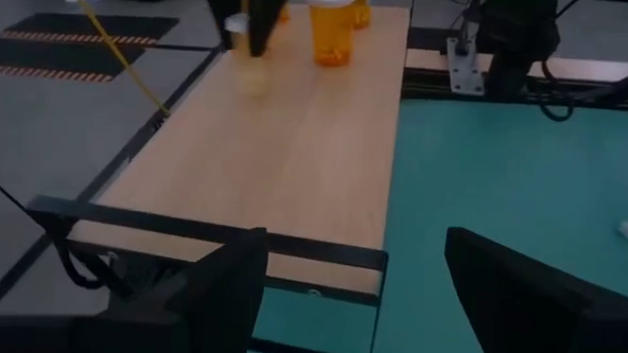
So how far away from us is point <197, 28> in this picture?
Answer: 2.88 m
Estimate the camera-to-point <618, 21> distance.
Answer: 2.56 m
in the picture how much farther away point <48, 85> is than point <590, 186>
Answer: 2.01 m
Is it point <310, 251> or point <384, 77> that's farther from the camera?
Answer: Point <384, 77>
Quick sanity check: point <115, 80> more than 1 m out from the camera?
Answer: Yes
